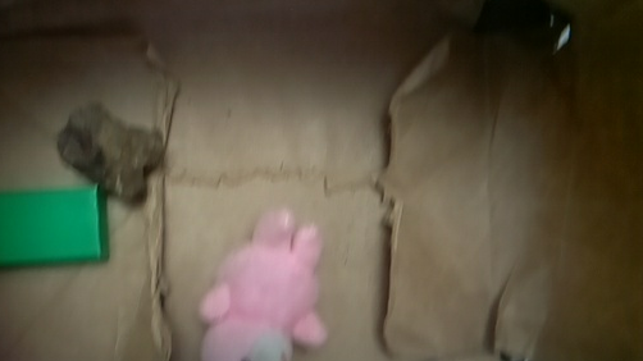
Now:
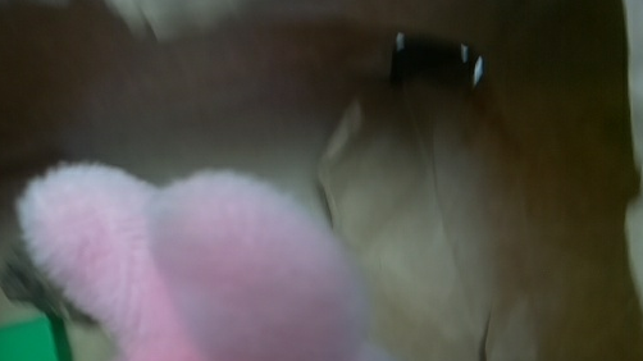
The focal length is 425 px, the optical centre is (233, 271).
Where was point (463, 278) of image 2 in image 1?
[494, 235]
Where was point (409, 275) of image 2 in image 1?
[445, 223]
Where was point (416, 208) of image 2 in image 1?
[467, 159]
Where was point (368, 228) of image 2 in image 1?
[417, 170]
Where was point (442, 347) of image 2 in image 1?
[460, 296]
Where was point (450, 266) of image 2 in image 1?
[485, 222]
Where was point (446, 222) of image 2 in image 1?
[491, 178]
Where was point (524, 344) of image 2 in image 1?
[535, 309]
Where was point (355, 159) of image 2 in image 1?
[418, 99]
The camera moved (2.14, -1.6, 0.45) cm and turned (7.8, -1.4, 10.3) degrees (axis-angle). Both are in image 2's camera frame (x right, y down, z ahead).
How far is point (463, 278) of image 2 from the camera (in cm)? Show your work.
Same point in image 1: (494, 235)
Lens distortion: too large to triangulate
Depth ≈ 19.2 cm
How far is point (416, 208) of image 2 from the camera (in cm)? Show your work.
Same point in image 1: (467, 159)
Lens distortion: too large to triangulate
Depth ≈ 19.4 cm
